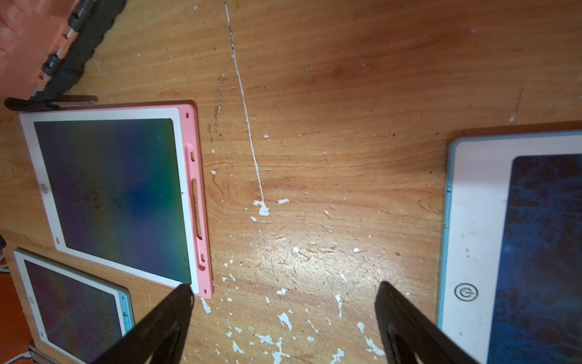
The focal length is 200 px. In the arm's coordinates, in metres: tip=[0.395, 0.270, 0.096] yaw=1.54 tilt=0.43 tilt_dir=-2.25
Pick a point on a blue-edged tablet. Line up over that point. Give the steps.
Blue-edged tablet: at (81, 308)
Spot straight below the gripper: (320, 225)
Offset right in the picture ≈ -0.377 m
Offset up in the picture ≈ -0.194 m
Picture right, in the arm's axes = (cos(yaw), sin(yaw)) = (cos(1.54), sin(1.54)) = (0.031, 1.000)
Picture up, in the arm's axes = (-sin(yaw), cos(yaw)) = (-1.000, 0.031)
Move = offset right × picture right + offset up × picture up = -0.377 × (0.031, 1.000) + (-0.194) × (-1.000, 0.031) = (0.182, -0.383) m
Target = tip + move = (0.395, 0.270) + (0.182, -0.383) = (0.577, -0.113) m
Distance to move = √(0.182² + (-0.383)²) = 0.424 m
Lined up before the move (within 0.02 m)? 0.424 ≥ 0.02, so no
